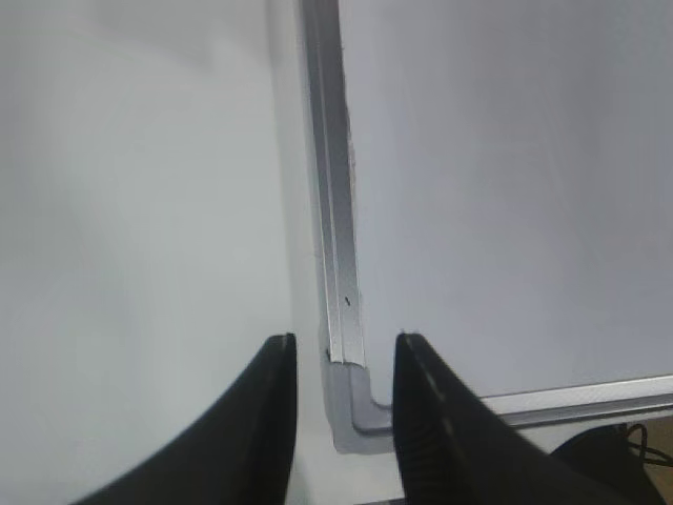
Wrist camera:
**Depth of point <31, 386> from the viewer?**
0.275 metres.

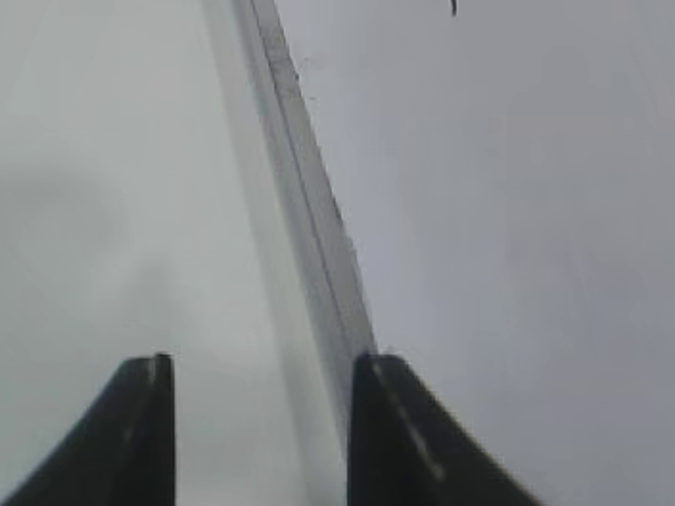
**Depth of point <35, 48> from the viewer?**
0.452 metres.

